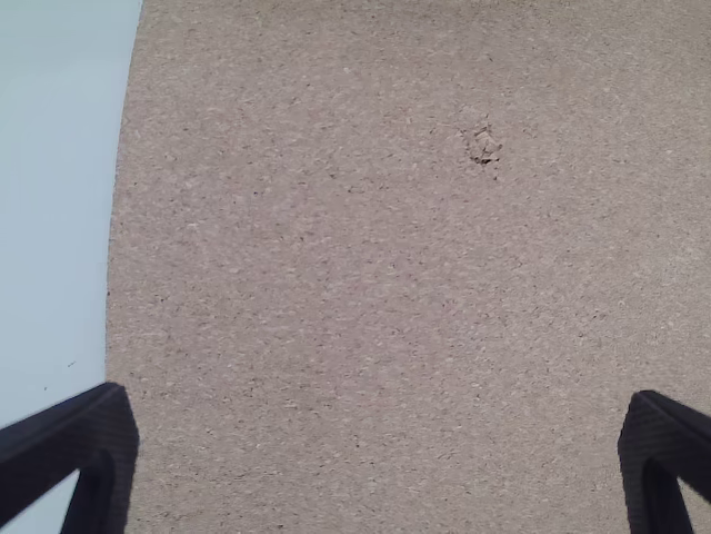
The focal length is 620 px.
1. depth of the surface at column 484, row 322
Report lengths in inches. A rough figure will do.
~8 inches
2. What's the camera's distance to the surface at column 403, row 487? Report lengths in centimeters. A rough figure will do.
~19 centimeters
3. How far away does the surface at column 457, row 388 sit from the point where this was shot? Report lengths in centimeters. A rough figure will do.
~19 centimeters
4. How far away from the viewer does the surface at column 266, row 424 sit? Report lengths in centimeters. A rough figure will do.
~19 centimeters
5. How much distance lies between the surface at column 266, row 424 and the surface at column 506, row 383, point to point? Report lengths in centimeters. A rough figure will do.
~8 centimeters
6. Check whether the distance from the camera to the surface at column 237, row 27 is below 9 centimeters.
no
